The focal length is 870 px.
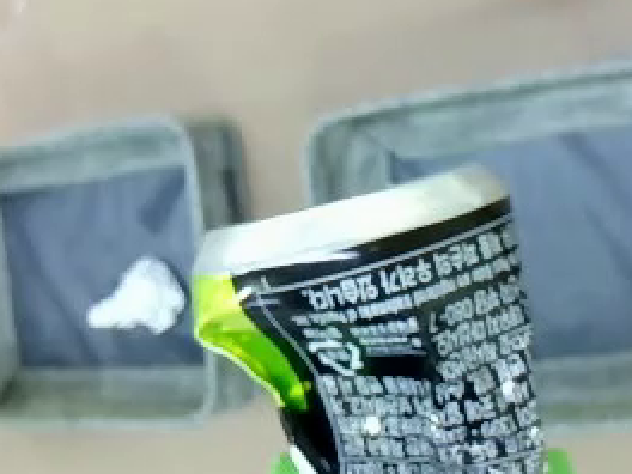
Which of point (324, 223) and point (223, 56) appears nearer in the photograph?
point (324, 223)

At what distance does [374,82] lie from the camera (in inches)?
25.09

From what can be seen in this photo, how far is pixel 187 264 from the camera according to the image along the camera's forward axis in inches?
27.26

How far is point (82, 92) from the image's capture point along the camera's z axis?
727 mm

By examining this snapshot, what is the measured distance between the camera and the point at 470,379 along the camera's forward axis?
0.112 m

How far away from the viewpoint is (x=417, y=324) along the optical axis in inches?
4.38

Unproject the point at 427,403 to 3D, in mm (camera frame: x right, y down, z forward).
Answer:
(14, 22, 113)

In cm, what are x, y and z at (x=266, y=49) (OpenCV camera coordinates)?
(-3.8, -14.4, 66.6)

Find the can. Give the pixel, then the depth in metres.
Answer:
(393, 403), 0.113 metres

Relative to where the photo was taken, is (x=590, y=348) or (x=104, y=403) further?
(x=104, y=403)

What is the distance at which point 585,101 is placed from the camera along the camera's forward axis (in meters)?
0.576

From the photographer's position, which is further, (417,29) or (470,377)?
(417,29)

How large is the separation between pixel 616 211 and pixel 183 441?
1.281 feet

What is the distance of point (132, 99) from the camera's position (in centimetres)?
71.0

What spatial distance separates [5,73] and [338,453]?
72.2 centimetres

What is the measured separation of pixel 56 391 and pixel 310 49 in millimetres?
364

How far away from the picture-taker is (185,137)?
0.599m

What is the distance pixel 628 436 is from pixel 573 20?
296 millimetres
